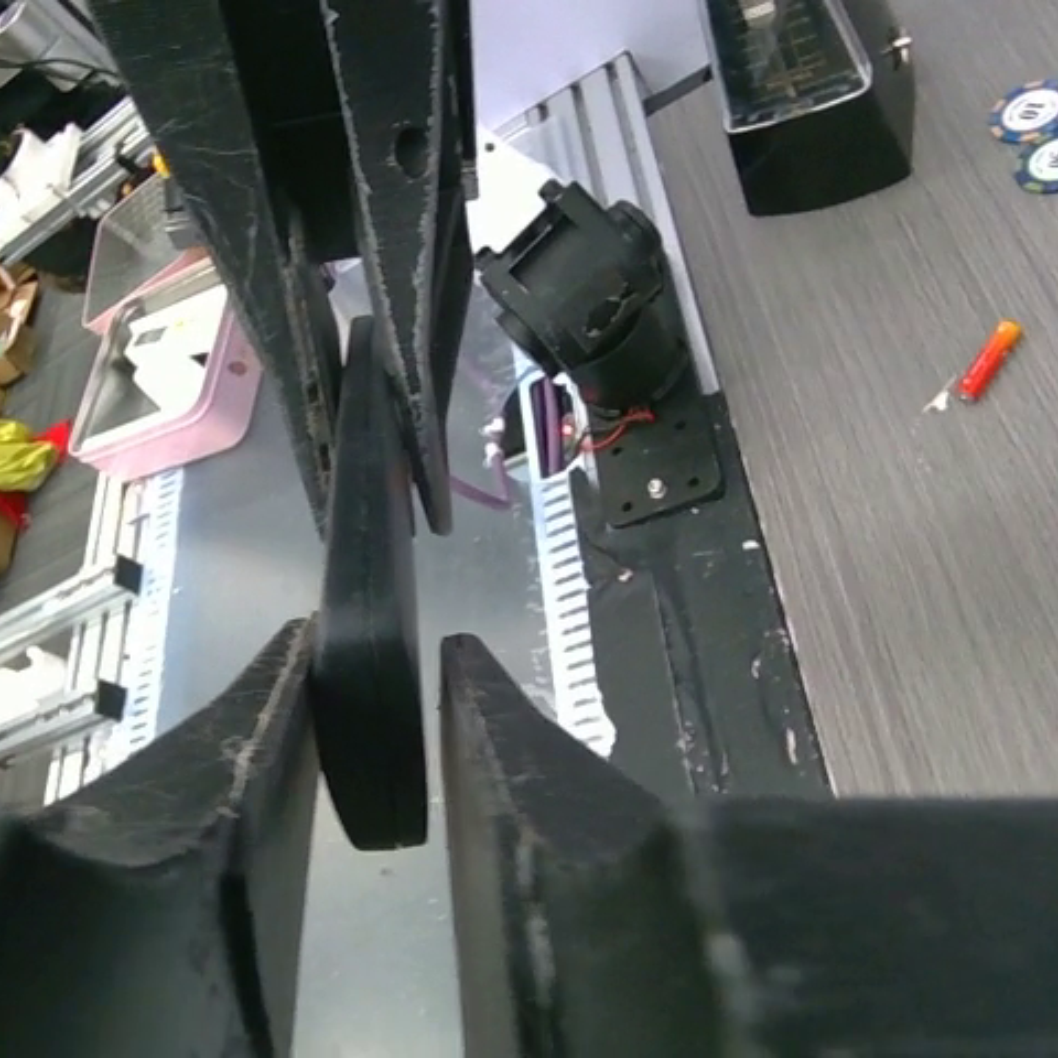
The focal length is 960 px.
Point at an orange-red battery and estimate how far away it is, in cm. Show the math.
Pixel: (1008, 331)
Opposite edges: (963, 399), (1015, 322)
Apparent size = sqrt((1015 - 963)^2 + (399 - 322)^2) = 93 px
Actual size ≈ 4.4 cm
Depth = focal length * actual size / apparent size = 960 * 4.4 / 93 = 45.4 cm
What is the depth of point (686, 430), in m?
0.546
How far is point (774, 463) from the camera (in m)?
0.515
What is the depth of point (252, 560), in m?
0.746
